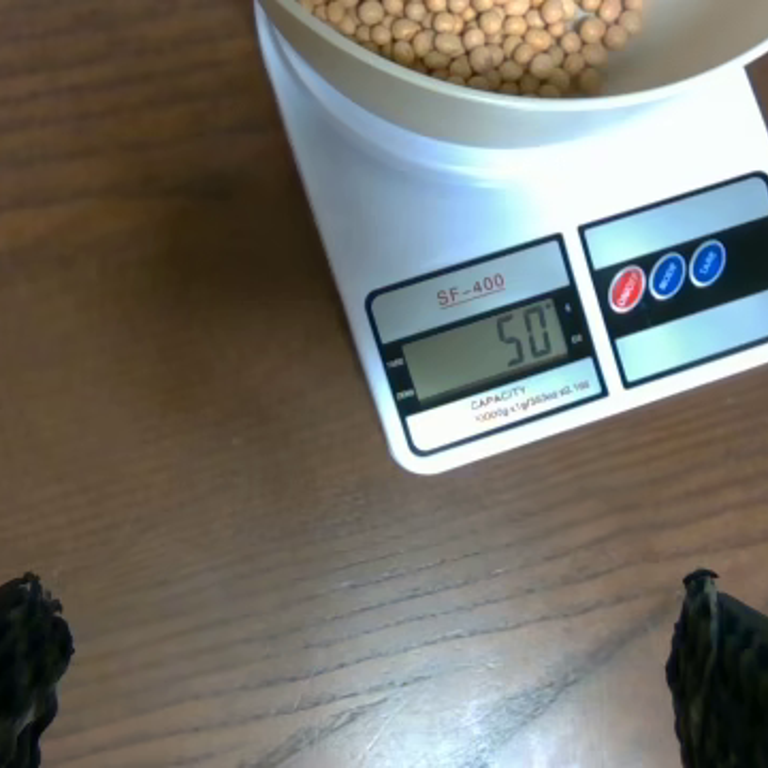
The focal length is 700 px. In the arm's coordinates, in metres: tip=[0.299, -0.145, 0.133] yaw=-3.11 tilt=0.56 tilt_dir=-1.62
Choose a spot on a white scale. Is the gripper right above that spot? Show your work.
White scale: at (574, 278)
Going straight down, the gripper lands at: (350, 528)
Error right in the picture ≈ 0.071 m
Error up in the picture ≈ 0.082 m
Picture right, in the arm's axes = (cos(yaw), sin(yaw)) = (cos(-3.11), sin(-3.11)) = (-1.000, -0.032)
Picture up, in the arm's axes = (-sin(yaw), cos(yaw)) = (0.032, -1.000)
Move = error right · picture right + error up · picture up = 0.071 · (-1.000, -0.032) + 0.082 · (0.032, -1.000) = (-0.068, -0.084) m
Goal = tip + move = (0.299, -0.145) + (-0.068, -0.084) = (0.231, -0.229) m
Distance to move = √((-0.068)² + (-0.084)²) = 0.108 m
Lined up (within 0.02 m)? 0.108 ≥ 0.02, so no
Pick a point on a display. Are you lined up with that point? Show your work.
Display: at (508, 342)
Going straight down, the gripper lands at: (350, 528)
Error right in the picture ≈ 0.050 m
Error up in the picture ≈ 0.061 m
Picture right, in the arm's axes = (cos(yaw), sin(yaw)) = (cos(-3.11), sin(-3.11)) = (-1.000, -0.032)
Picture up, in the arm's axes = (-sin(yaw), cos(yaw)) = (0.032, -1.000)
Move = error right · picture right + error up · picture up = 0.050 · (-1.000, -0.032) + 0.061 · (0.032, -1.000) = (-0.048, -0.063) m
Goal = tip + move = (0.299, -0.145) + (-0.048, -0.063) = (0.251, -0.208) m
Distance to move = √((-0.048)² + (-0.063)²) = 0.079 m
Lined up (within 0.02 m)? 0.079 ≥ 0.02, so no
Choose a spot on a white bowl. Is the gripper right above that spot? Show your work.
White bowl: at (470, 118)
Going straight down, the gripper lands at: (350, 528)
Error right in the picture ≈ 0.024 m
Error up in the picture ≈ 0.099 m
Picture right, in the arm's axes = (cos(yaw), sin(yaw)) = (cos(-3.11), sin(-3.11)) = (-1.000, -0.032)
Picture up, in the arm's axes = (-sin(yaw), cos(yaw)) = (0.032, -1.000)
Move = error right · picture right + error up · picture up = 0.024 · (-1.000, -0.032) + 0.099 · (0.032, -1.000) = (-0.021, -0.100) m
Goal = tip + move = (0.299, -0.145) + (-0.021, -0.100) = (0.278, -0.245) m
Distance to move = √((-0.021)² + (-0.100)²) = 0.102 m
Lined up (within 0.02 m)? 0.102 ≥ 0.02, so no
